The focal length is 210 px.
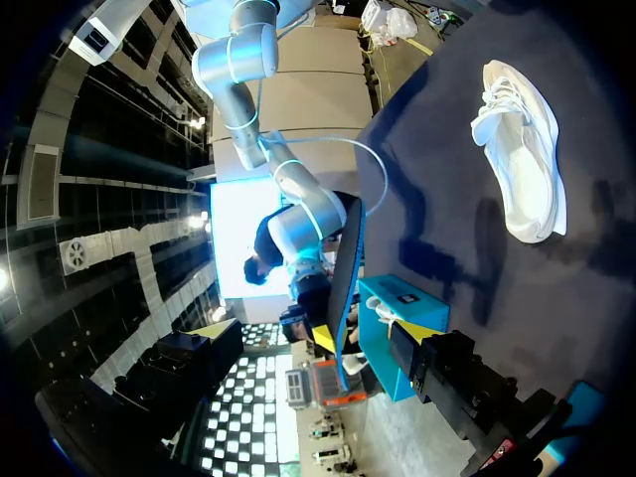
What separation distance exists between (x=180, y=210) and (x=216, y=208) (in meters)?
4.23

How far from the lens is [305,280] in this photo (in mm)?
388

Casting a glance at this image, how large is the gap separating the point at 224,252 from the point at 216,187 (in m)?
0.58

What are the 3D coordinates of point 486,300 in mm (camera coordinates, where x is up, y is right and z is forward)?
(-117, 347, 313)

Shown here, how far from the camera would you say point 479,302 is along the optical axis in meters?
0.33

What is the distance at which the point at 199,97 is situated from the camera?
4.34 metres

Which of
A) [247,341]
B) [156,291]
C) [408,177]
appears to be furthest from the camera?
[247,341]

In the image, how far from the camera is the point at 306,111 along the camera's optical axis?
6.354 feet

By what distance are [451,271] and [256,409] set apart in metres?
6.19

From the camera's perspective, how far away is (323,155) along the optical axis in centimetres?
206.5

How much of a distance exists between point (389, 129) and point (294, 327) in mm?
682

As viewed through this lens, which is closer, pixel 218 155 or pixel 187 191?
pixel 218 155

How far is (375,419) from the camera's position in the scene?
2.93 m

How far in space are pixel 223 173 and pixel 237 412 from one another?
5984 mm

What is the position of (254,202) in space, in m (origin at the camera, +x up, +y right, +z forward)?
(0.345, -0.517, 1.701)

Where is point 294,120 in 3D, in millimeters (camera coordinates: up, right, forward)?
(1291, -227, 1944)

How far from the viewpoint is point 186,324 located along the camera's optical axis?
480.2 centimetres

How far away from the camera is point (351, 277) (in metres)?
0.20

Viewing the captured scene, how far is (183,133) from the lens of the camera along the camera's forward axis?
14.403 ft

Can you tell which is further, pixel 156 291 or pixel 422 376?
pixel 156 291

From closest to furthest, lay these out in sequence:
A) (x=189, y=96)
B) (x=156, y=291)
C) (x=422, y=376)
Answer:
1. (x=422, y=376)
2. (x=156, y=291)
3. (x=189, y=96)

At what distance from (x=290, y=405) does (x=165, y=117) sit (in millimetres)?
6455
